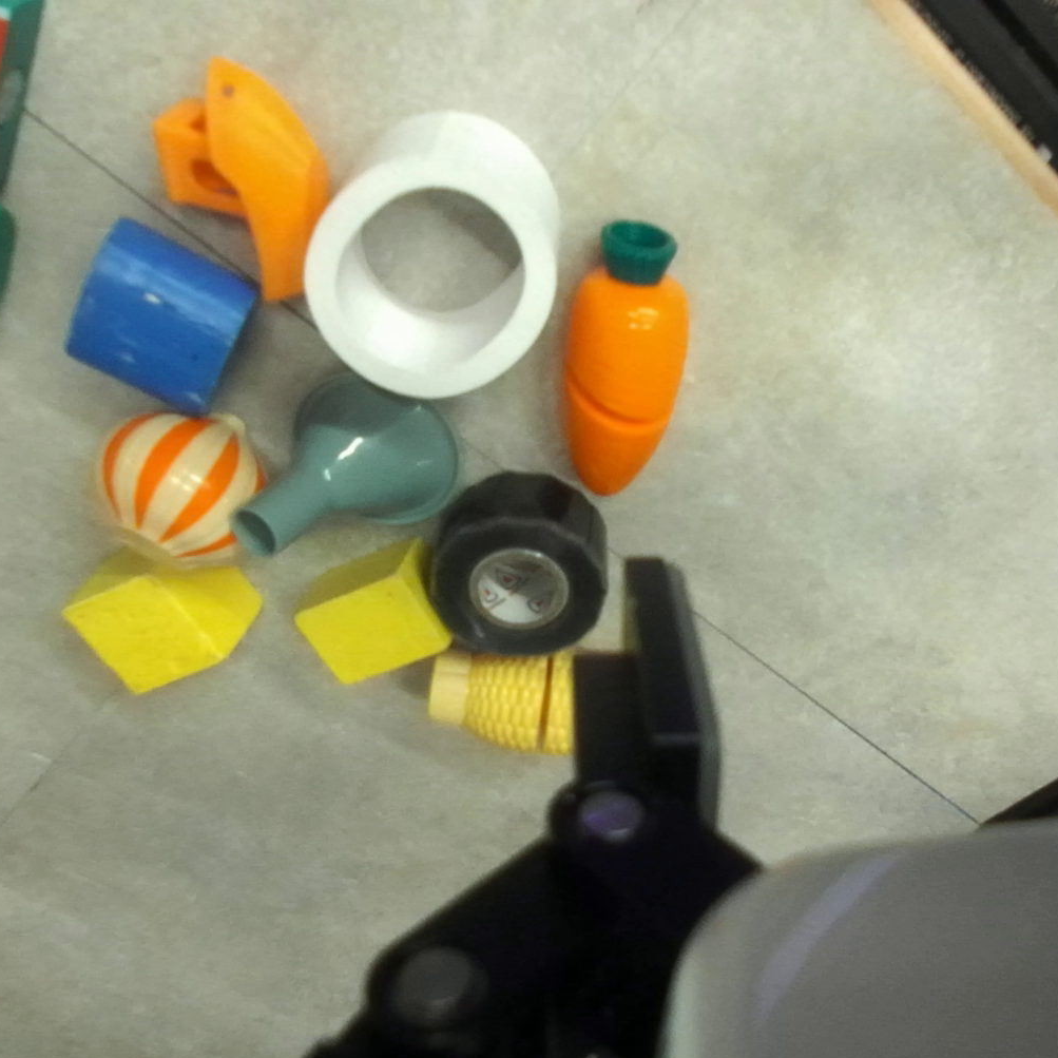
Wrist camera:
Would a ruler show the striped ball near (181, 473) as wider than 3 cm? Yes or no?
Yes.
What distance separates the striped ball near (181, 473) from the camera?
32.0 cm.
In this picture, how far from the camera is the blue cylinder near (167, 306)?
30.7 cm.
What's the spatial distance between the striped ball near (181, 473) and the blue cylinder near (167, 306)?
4.6 cm.
